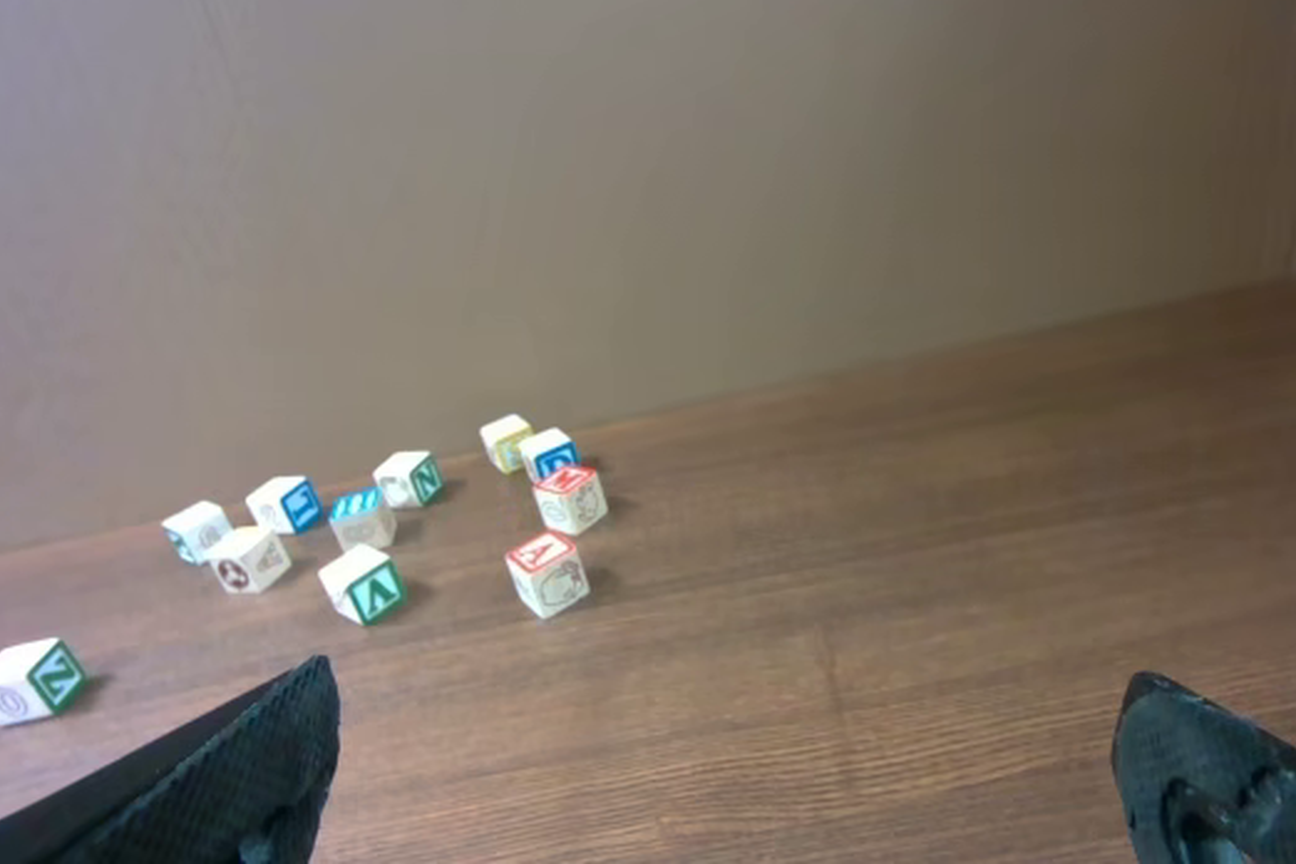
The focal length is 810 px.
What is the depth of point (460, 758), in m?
0.350
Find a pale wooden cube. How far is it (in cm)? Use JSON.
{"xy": [31, 679], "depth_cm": 42.0}
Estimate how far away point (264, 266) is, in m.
0.565
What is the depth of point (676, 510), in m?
0.500
